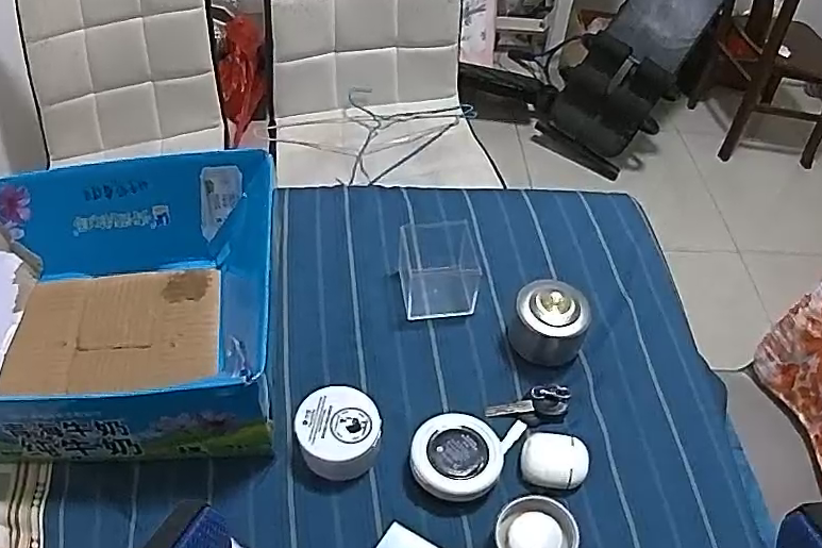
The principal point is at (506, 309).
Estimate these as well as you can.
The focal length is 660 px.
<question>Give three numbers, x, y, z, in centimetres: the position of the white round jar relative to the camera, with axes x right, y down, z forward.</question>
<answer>(-12.4, 8.4, 47.8)</answer>
